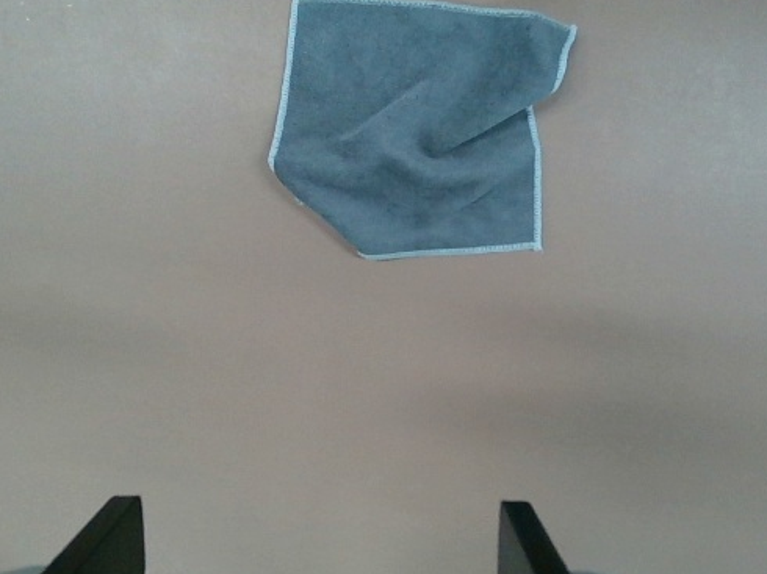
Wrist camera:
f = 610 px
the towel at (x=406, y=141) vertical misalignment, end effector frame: 5.8 inches up.
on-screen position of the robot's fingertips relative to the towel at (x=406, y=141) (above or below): Below.
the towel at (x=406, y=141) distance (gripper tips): 16.1 inches.
